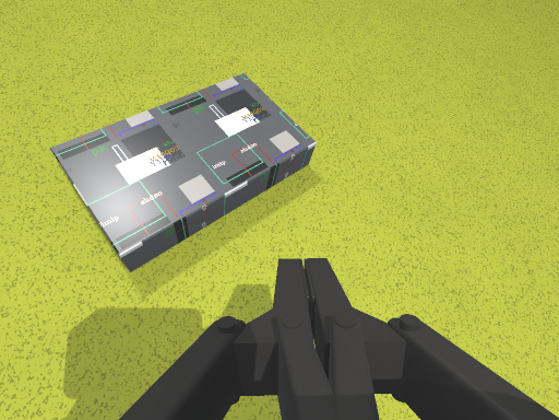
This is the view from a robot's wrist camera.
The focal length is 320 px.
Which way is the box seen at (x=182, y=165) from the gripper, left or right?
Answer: left
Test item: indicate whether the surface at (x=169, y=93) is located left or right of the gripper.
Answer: left
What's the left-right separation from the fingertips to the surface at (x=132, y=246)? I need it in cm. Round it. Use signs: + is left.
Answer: 8
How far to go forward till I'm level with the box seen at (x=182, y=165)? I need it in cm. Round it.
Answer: 9
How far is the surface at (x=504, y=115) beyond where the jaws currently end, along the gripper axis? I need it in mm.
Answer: 225
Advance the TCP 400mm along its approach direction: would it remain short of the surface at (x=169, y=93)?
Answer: no
